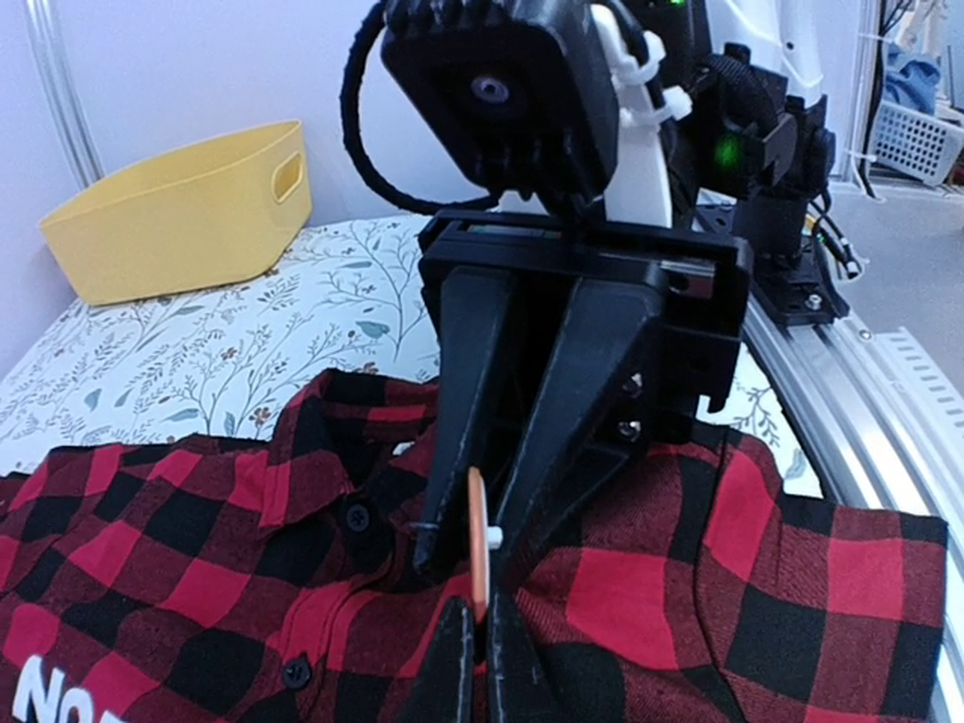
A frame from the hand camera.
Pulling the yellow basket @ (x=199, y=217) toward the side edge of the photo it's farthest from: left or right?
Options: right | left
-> right
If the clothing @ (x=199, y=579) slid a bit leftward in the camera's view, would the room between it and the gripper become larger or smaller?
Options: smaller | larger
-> larger
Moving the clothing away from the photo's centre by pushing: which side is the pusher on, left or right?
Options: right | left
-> right
